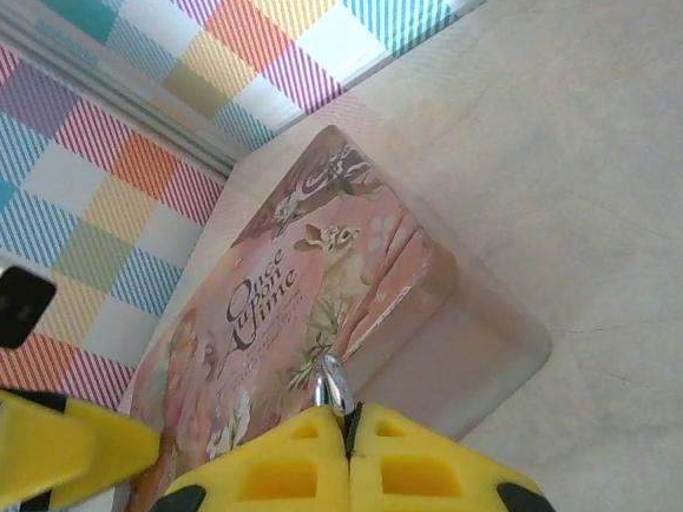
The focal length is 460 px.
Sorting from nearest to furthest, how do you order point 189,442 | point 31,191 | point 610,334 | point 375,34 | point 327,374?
point 327,374 → point 610,334 → point 189,442 → point 375,34 → point 31,191

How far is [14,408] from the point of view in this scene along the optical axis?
0.18 meters

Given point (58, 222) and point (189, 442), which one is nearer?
point (189, 442)

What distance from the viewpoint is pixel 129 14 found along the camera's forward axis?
1.954ft

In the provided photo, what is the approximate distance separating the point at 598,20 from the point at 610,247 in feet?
0.54

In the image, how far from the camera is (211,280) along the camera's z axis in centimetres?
32.3

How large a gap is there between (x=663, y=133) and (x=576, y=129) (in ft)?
0.16

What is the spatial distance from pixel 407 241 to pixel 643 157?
0.13 meters

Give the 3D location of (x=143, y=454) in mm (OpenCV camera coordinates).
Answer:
(-108, 108, 250)

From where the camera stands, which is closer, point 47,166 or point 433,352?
point 433,352

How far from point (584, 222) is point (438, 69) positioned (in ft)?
0.79

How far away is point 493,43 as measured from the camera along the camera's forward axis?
1.181ft

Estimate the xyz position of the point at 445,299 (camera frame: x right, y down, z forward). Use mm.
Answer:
(36, 15, 161)

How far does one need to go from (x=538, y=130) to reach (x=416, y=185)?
0.10 m

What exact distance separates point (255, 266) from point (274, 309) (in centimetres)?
5.3

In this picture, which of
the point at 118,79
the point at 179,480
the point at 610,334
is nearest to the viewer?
the point at 179,480

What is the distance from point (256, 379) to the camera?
0.21 m

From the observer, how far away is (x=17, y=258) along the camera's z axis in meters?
0.65

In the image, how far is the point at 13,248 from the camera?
0.65m

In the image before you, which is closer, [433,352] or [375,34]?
[433,352]

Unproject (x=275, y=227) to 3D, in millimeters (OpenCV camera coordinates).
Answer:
(-40, -17, 278)

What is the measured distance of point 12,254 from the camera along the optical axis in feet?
2.12

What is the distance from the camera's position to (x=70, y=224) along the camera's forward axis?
2.274 feet
